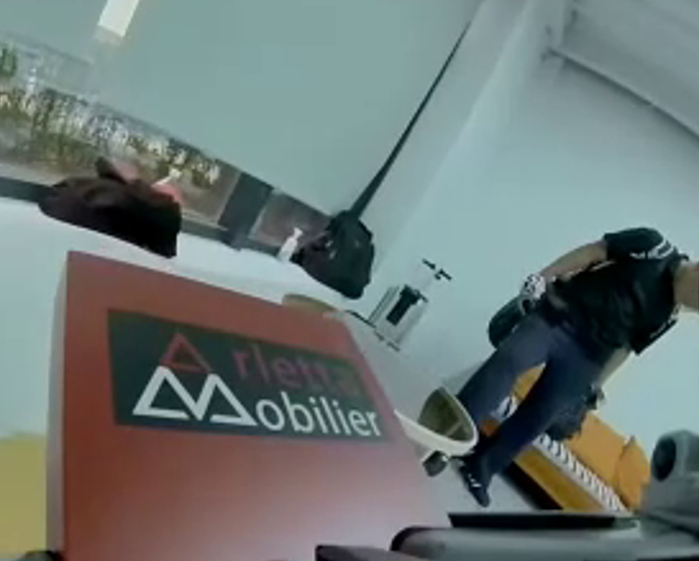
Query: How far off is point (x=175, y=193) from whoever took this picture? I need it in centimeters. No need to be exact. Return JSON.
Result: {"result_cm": 109}
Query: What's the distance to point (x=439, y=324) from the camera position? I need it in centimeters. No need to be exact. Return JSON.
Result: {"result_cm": 322}
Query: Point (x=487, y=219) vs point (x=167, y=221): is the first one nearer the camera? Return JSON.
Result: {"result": false}
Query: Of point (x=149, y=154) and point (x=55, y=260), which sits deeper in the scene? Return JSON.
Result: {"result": "point (x=149, y=154)"}
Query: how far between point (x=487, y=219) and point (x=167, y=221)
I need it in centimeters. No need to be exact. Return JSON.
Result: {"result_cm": 273}
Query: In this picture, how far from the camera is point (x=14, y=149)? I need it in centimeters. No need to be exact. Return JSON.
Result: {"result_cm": 71}
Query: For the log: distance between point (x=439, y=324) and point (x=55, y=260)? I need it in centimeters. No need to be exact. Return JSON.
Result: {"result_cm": 300}
